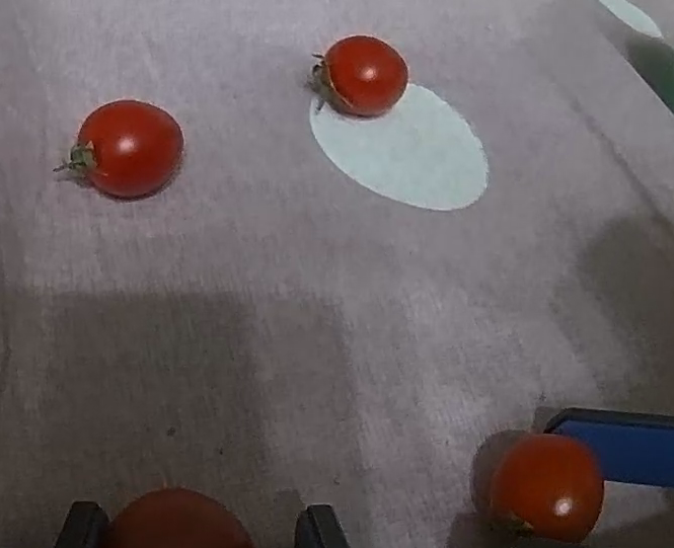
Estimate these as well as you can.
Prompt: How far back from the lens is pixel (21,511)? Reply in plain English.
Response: Seen from the camera, pixel (21,511) lies at a depth of 4.1 inches.

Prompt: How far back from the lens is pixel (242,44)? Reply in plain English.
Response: Seen from the camera, pixel (242,44) lies at a depth of 9.0 inches.

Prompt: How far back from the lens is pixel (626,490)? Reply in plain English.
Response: Seen from the camera, pixel (626,490) lies at a depth of 6.3 inches.

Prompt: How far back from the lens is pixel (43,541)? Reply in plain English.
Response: Seen from the camera, pixel (43,541) lies at a depth of 4.0 inches.

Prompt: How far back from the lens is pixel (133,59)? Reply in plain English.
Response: Seen from the camera, pixel (133,59) lies at a depth of 8.0 inches.

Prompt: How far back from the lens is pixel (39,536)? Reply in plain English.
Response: Seen from the camera, pixel (39,536) lies at a depth of 4.0 inches.

